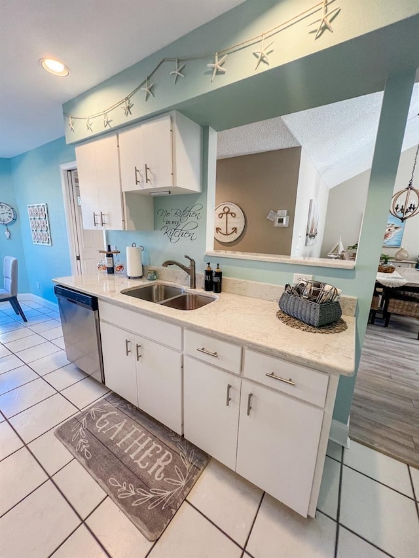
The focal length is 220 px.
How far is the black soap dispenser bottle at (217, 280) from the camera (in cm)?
179.7
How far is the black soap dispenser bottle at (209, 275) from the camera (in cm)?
182.7
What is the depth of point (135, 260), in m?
2.182
